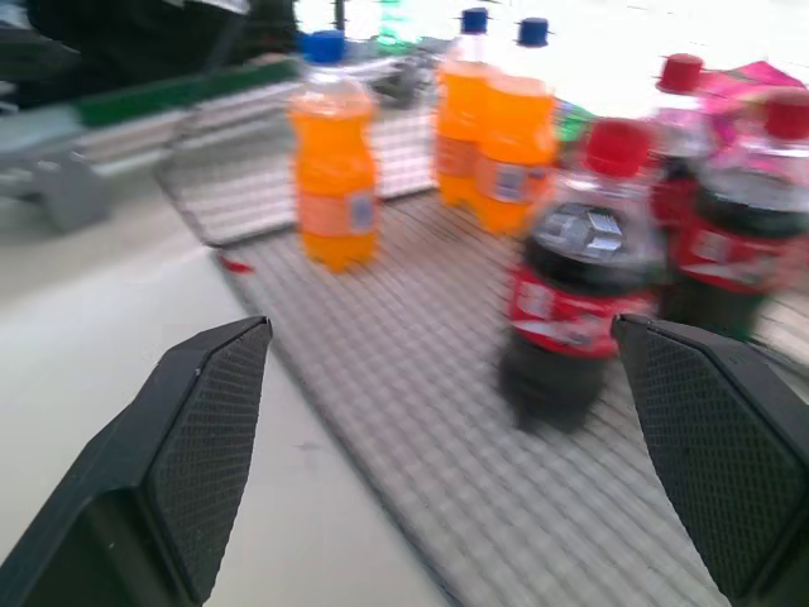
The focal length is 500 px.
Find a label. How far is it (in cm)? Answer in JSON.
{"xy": [324, 215], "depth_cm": 34.0}
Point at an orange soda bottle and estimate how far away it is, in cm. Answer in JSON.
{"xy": [462, 70], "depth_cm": 39.0}
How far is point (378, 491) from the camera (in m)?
0.233
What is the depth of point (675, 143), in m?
0.276
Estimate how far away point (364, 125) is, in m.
0.319
